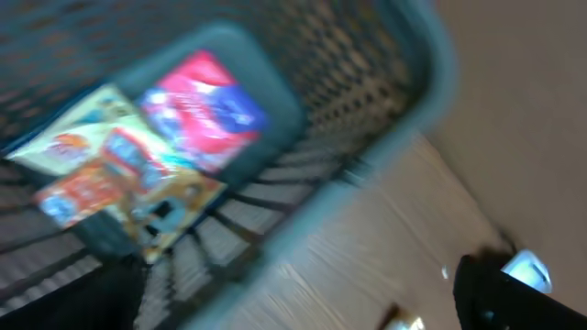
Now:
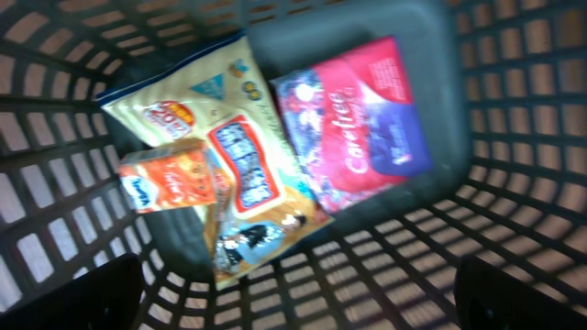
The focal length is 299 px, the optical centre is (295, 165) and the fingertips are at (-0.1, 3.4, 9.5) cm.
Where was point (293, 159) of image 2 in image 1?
[167, 144]
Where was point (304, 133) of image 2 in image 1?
[165, 124]
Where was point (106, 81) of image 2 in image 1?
[8, 138]
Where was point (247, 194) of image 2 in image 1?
[144, 181]
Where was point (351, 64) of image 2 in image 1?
[183, 73]
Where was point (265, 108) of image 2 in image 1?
[134, 118]
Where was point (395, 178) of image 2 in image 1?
[247, 133]
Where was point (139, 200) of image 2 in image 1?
[63, 216]
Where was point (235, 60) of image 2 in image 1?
[101, 97]
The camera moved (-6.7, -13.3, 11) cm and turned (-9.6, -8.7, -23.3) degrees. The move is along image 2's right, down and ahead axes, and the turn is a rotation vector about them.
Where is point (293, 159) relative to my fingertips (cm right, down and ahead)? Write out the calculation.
In image 1: (167, 144)
Lens distortion: small
With the camera's turn undone = (167, 144) rotated by (9.6, 8.7, 23.3) degrees = (241, 56)
Shift in y = 56 − 159 = -103 px
Pixels from centre = 56 − 165 = -109 px
Depth = (focal length × move down − pixels from centre × move ahead) / shift = (299 × (-13.3) − (-109) × 11) / (-103) = (-3976.7 − (-1199)) / (-103) = -2777.7 / (-103) = 27.0 cm
Right of the camera = (x − centre x) × depth / focal length = (293 − 295) × 27.0 / 299 = -0.2 cm
Down from the camera = (y − centre y) × depth / focal length = (159 − 165) × 27.0 / 299 = -0.5 cm
Offset = (right, down, depth) − fingertips = (-0.2, -0.5, 27.0) − (-0.1, 3.4, 9.5) = (-0.1, -3.9, 17.5) cm
Would the fingertips close on that exact spot? no
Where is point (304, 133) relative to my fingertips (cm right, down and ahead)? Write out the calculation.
In image 1: (165, 124)
Lens distortion: small
With the camera's turn undone = (165, 124) rotated by (9.6, 8.7, 23.3) degrees = (246, 36)
Shift in y = 36 − 133 = -97 px
Pixels from centre = 36 − 165 = -129 px
Depth = (focal length × move down − pixels from centre × move ahead) / shift = (299 × (-13.3) − (-129) × 11) / (-97) = (-3976.7 − (-1419)) / (-97) = -2557.7 / (-97) = 26.4 cm
Right of the camera = (x − centre x) × depth / focal length = (304 − 295) × 26.4 / 299 = 0.8 cm
Down from the camera = (y − centre y) × depth / focal length = (133 − 165) × 26.4 / 299 = -2.8 cm
Offset = (right, down, depth) − fingertips = (0.8, -2.8, 26.4) − (-0.1, 3.4, 9.5) = (0.9, -6.2, 16.9) cm
Would the fingertips close on that exact spot? no
